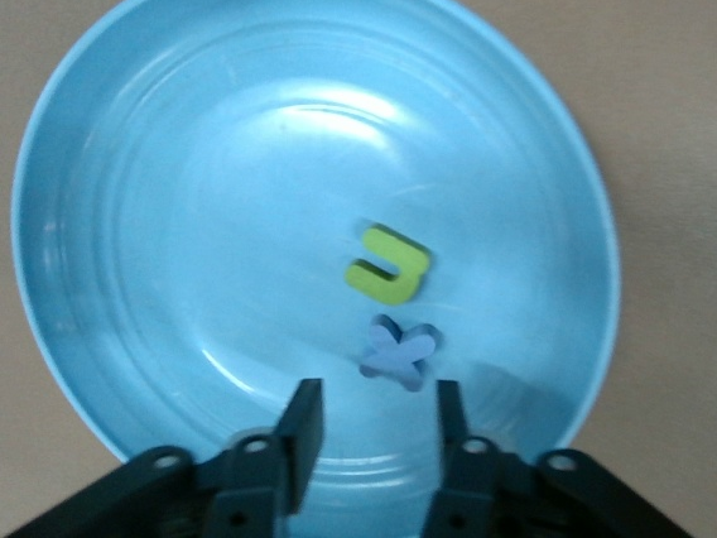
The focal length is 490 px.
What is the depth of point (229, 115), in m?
0.161
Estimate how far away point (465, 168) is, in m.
0.155
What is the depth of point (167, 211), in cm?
17.5
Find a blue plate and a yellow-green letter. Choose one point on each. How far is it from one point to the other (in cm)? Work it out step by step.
Blue plate: at (191, 185), depth ≈ 17.1 cm
Yellow-green letter: at (407, 265), depth ≈ 16.5 cm
Gap in the image plane ≈ 8.1 cm
Depth gap = 17.1 - 16.5 = 0.6 cm
Distance = sqrt(gap in the image plane^2 + depth gap^2) = sqrt(8.1^2 + 0.6^2) = 8.1 cm
